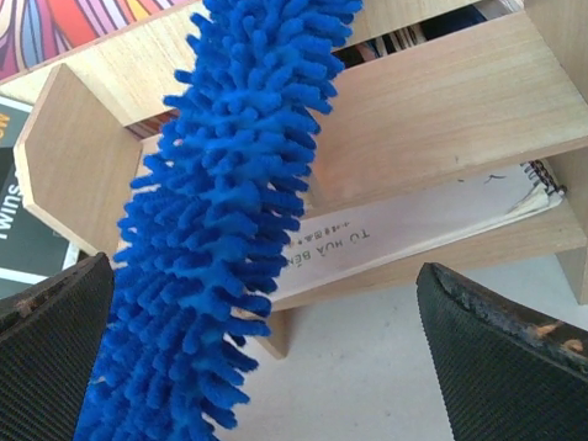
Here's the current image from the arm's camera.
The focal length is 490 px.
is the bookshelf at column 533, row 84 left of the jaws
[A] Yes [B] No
B

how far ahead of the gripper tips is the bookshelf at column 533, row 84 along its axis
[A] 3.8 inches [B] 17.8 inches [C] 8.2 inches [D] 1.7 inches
C

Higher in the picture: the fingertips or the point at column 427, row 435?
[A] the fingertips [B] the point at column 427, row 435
A

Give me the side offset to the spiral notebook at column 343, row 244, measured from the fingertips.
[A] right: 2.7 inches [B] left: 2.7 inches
A

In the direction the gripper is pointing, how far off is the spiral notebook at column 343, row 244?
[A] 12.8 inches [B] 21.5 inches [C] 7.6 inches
C

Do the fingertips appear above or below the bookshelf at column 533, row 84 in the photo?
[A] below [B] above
A

